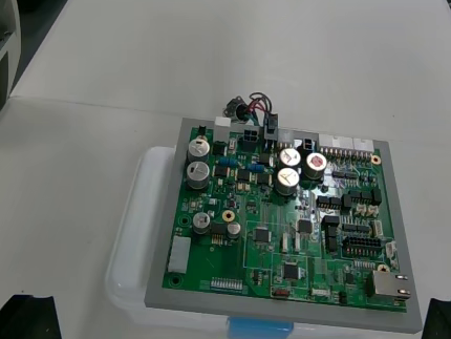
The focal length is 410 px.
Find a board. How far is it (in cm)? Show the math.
Position in the image: (336, 238)
Opposite edges: (176, 206), (392, 228)
Size in pixels = √((392 - 176)² + (228 - 206)²) = 217 px
True size ≈ 17.0 cm
Distance from the camera = focal length · true size / size in pixels = 410 · 17.0 / 217 = 32.1 cm
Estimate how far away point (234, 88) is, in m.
0.62
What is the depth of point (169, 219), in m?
0.31
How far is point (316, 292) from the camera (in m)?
0.28
